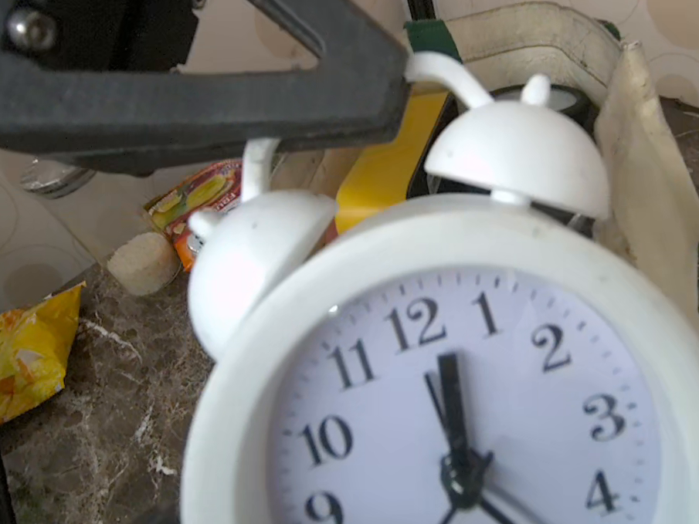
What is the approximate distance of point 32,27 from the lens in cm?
10.0

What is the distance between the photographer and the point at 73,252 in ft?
2.40

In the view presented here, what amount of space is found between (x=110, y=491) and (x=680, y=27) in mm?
690

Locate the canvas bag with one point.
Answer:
(645, 150)

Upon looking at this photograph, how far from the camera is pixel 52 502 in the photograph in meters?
0.48

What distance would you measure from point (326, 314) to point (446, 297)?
0.059 feet

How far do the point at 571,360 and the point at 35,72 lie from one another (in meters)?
0.10

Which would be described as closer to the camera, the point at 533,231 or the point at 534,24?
the point at 533,231

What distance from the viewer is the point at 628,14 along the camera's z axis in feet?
1.81

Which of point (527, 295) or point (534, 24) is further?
point (534, 24)

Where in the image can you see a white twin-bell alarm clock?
(469, 455)

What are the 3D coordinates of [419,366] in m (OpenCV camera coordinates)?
(0.011, 0.015, 0.078)

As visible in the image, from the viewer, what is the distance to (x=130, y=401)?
1.710ft

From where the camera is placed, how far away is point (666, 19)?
515 millimetres

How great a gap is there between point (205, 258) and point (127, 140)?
2.5cm

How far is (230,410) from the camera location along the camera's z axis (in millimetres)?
80

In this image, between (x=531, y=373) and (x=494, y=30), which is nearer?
(x=531, y=373)

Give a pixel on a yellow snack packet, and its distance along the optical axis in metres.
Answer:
(11,368), 0.545 metres

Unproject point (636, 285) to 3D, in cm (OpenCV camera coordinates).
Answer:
(4.0, 0.3, 6.7)

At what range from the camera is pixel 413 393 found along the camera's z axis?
0.08 meters
